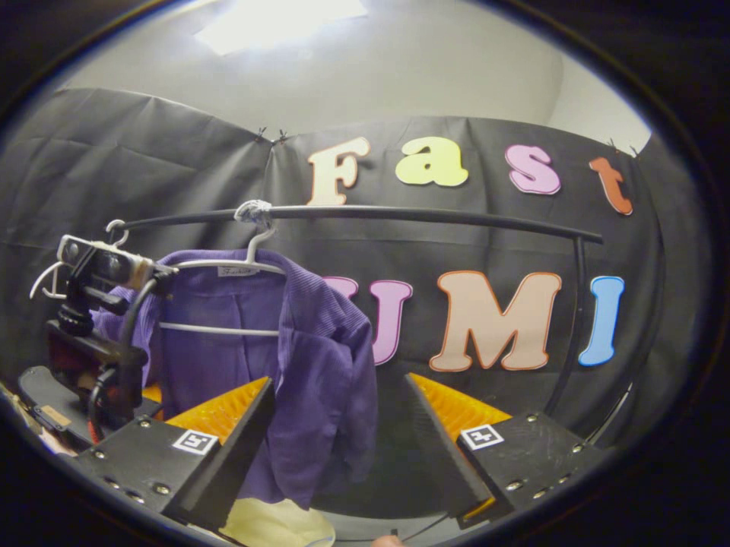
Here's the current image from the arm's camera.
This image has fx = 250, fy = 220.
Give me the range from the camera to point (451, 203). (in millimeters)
658 millimetres

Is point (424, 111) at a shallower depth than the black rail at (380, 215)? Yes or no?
no

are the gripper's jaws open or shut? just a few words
open, with nothing between them

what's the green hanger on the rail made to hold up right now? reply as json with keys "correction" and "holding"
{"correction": "the hanger is white, not green", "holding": "a piece of clothing"}

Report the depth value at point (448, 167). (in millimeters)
687 millimetres

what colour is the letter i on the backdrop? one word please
blue

